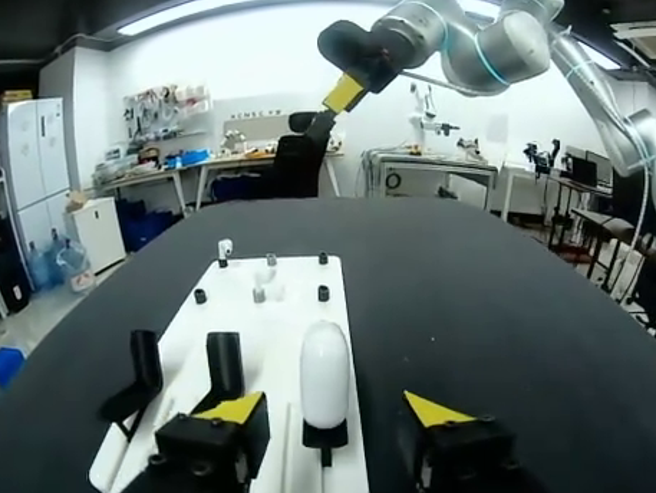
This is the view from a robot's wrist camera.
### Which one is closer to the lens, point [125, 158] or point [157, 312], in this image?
Point [157, 312] sits closer.

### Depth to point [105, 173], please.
The camera is 2.50 meters from point [105, 173].

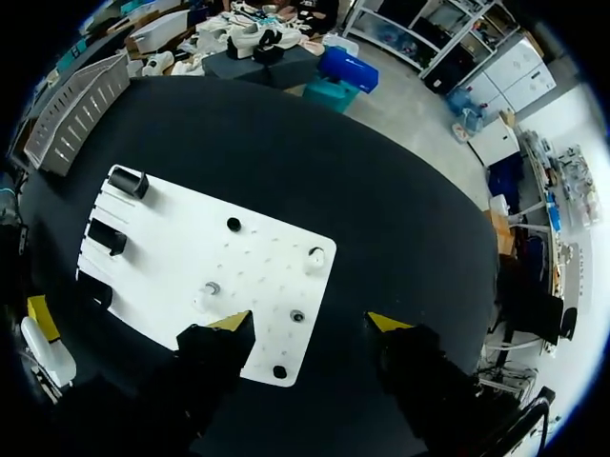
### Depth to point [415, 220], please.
The camera is 0.24 meters from point [415, 220].

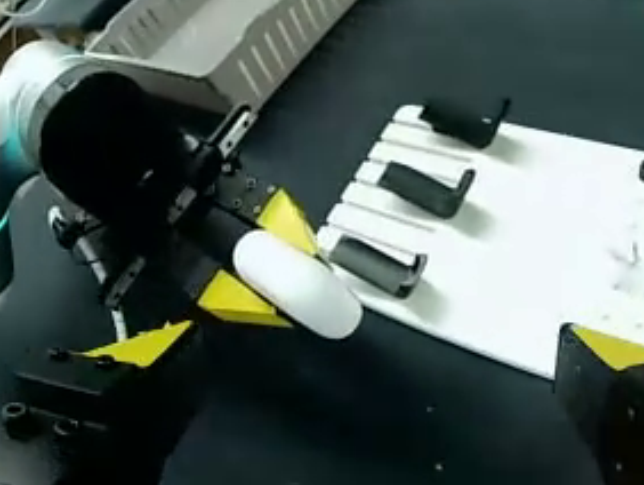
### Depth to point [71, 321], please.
The camera is 0.43 meters from point [71, 321].

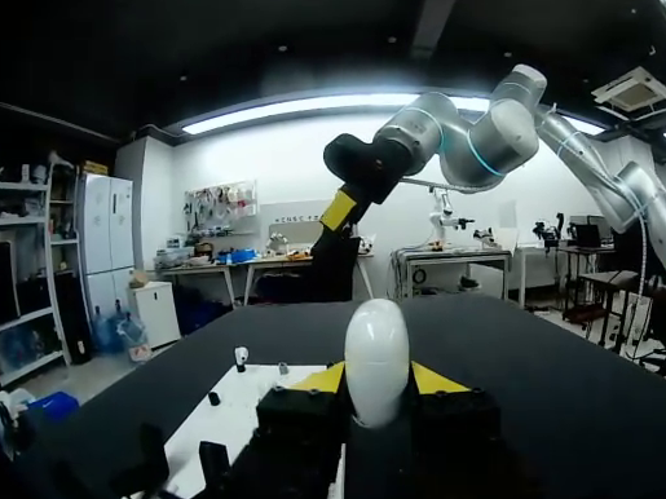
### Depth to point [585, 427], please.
The camera is 0.12 meters from point [585, 427].

